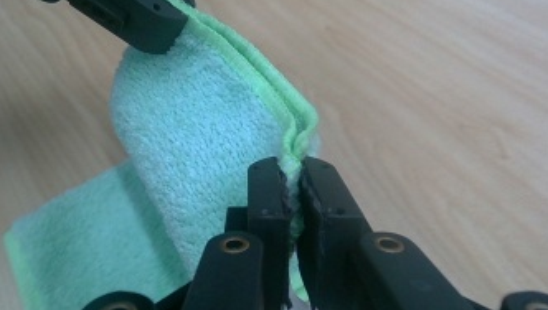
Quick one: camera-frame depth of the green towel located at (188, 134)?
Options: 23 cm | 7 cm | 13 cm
13 cm
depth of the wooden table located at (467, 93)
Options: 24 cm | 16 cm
24 cm
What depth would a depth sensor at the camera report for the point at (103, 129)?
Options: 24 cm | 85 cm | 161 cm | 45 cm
24 cm
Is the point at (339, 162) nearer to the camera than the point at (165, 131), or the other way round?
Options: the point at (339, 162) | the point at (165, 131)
the point at (165, 131)
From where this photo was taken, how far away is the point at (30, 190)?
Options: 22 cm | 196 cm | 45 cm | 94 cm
22 cm
